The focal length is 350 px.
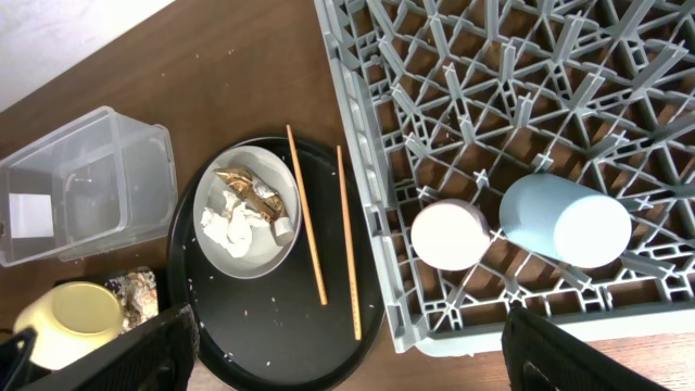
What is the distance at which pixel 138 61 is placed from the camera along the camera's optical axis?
64.8cm

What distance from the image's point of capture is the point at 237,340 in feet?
1.688

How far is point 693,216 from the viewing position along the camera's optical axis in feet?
1.029

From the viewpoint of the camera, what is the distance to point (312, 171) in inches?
19.02

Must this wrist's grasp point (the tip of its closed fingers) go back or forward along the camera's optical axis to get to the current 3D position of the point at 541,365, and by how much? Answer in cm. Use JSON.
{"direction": "back", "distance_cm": 1.8}

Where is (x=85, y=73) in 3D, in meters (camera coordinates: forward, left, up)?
(0.708, 0.526, 0.246)

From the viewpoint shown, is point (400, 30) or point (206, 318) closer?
point (400, 30)

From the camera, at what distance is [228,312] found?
1.719ft

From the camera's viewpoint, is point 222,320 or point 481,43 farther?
point 222,320

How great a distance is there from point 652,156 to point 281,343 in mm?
475

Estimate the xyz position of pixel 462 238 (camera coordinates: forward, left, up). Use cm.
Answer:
(30.4, -10.1, -3.8)

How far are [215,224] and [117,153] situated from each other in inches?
6.82

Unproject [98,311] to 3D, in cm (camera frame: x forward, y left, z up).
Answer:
(50.2, 35.4, -16.8)

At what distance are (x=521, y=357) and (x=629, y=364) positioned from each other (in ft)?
1.209

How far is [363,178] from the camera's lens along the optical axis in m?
0.348

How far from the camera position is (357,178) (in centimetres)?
35.0

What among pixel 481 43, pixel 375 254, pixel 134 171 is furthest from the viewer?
pixel 134 171

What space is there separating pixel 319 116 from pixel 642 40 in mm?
361

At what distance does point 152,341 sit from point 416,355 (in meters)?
0.399

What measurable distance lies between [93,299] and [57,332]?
70 mm

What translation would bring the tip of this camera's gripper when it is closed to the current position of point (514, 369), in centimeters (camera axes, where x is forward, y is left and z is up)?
(-0.6, -4.4, -1.0)

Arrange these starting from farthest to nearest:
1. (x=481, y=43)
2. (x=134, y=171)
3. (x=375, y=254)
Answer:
(x=134, y=171)
(x=481, y=43)
(x=375, y=254)

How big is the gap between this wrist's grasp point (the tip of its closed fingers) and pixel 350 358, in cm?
38.9

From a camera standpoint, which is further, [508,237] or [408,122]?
[408,122]

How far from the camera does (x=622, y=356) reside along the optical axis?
1.123 ft

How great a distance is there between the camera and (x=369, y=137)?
15.31 inches

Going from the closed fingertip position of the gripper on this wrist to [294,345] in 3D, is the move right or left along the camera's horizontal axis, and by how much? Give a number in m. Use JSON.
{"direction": "left", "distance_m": 0.067}
